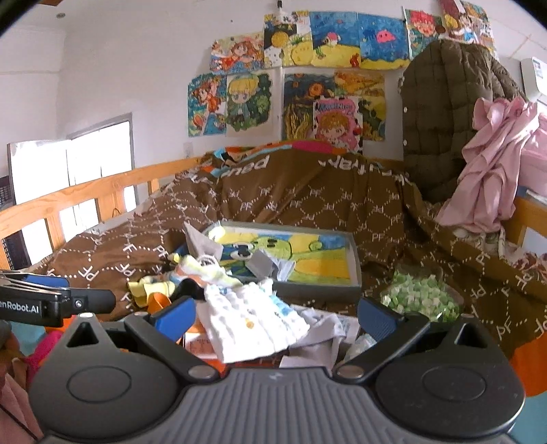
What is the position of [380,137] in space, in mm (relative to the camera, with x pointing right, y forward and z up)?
(517, 1120, 498)

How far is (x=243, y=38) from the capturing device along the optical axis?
106.9cm

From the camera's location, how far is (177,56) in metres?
1.176

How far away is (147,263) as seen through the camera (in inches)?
17.01

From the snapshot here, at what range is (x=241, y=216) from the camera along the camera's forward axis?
2.363 ft

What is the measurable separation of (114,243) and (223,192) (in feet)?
1.382

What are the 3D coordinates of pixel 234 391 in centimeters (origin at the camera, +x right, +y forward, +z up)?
(-0.9, 4.6, -3.3)

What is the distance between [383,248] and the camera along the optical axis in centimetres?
52.2

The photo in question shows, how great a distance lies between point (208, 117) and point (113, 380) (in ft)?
4.816

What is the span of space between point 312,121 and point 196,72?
752 millimetres

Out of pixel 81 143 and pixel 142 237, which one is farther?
pixel 81 143

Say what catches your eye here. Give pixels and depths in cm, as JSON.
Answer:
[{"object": "grey tray", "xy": [356, 263], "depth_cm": 48.5}, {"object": "wooden rail", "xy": [103, 188], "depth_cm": 60.6}, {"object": "white knitted cloth", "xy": [253, 318], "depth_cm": 29.5}]

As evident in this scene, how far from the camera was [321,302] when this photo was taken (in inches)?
16.08

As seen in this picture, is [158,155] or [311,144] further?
[158,155]

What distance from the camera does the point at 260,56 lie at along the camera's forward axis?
1.094 m

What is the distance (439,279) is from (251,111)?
3.973 feet

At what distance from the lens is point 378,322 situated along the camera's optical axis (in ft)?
0.334

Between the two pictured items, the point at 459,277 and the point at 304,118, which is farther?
the point at 304,118
